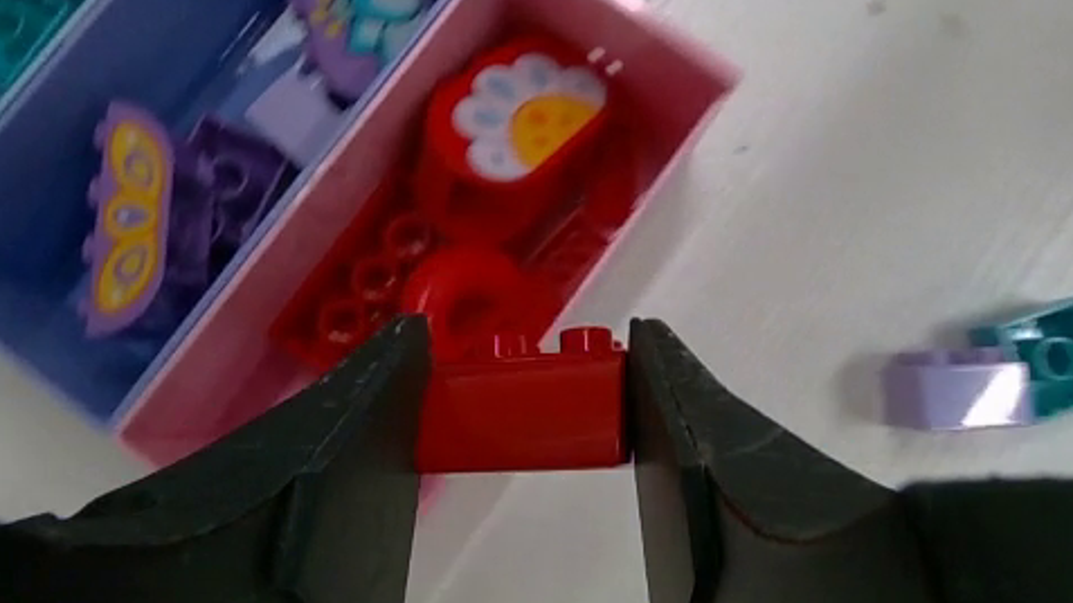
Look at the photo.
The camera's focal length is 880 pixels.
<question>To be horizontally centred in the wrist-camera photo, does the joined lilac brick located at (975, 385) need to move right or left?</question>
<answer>left</answer>
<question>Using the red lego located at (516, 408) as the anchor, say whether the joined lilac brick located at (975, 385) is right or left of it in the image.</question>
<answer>right</answer>
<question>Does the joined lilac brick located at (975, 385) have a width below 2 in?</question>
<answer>yep</answer>
